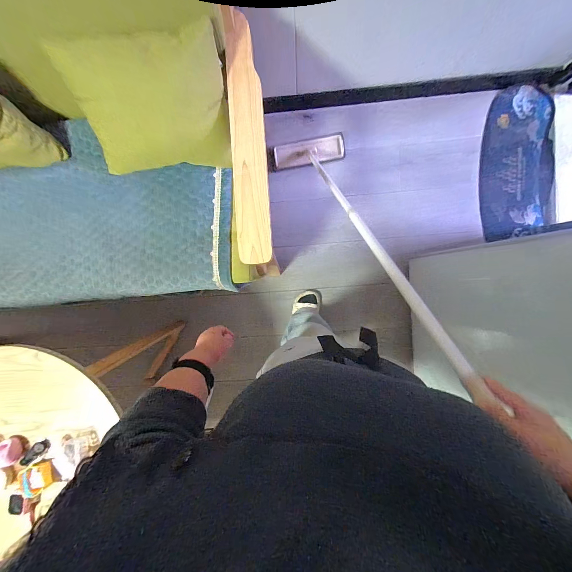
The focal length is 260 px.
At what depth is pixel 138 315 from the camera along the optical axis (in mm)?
1187

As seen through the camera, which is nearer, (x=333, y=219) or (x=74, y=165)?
(x=74, y=165)

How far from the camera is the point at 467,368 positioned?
352 millimetres

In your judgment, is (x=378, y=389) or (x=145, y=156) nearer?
(x=378, y=389)

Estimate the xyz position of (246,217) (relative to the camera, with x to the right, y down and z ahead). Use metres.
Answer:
(-0.096, -0.166, 0.634)

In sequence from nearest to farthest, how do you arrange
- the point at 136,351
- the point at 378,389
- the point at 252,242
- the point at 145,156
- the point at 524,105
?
1. the point at 378,389
2. the point at 252,242
3. the point at 145,156
4. the point at 136,351
5. the point at 524,105

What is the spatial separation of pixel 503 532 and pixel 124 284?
955 mm

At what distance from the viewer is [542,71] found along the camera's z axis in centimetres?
103.4

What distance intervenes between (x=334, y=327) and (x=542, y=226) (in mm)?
966

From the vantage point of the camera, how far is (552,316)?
2.295ft

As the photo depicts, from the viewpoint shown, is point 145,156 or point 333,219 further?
point 333,219

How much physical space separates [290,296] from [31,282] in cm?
95.3

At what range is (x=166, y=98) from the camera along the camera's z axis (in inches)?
27.37

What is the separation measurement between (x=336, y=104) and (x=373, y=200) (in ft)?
1.515

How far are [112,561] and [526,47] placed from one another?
171.2cm

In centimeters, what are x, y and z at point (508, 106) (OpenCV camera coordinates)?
(96.1, -77.5, 112.8)

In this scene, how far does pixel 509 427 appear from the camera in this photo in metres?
0.289

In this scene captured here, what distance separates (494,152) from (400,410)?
1355mm

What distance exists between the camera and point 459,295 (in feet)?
3.439

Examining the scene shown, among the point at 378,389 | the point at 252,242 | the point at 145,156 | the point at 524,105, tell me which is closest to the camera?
the point at 378,389

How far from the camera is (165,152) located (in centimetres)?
78.4

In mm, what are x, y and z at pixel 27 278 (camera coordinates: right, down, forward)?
(-876, -25, 888)

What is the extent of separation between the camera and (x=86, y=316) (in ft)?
3.753
